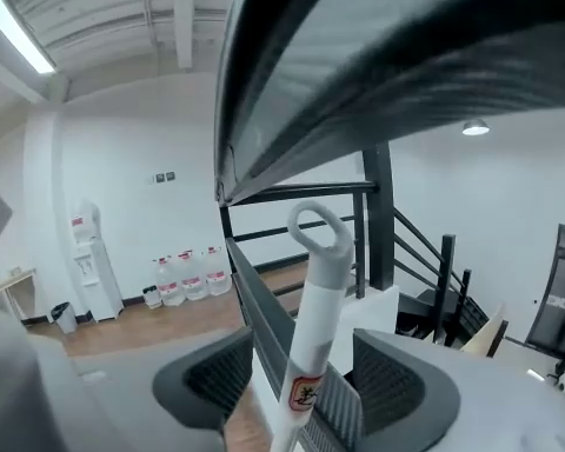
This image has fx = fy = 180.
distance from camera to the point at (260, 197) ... 3.0 feet
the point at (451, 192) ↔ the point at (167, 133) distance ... 18.4 feet
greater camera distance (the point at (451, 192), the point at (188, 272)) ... the point at (451, 192)
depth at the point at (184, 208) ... 6.4 feet
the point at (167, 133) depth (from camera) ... 5.9 feet
